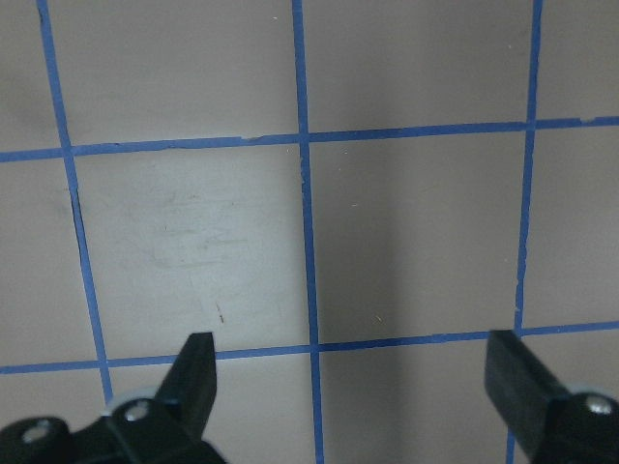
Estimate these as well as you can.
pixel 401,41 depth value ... 17.7 inches.
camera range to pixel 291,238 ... 19.3 inches.
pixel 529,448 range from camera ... 4.3 inches.
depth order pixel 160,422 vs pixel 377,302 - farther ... Pixel 377,302.
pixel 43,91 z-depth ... 17.4 inches.
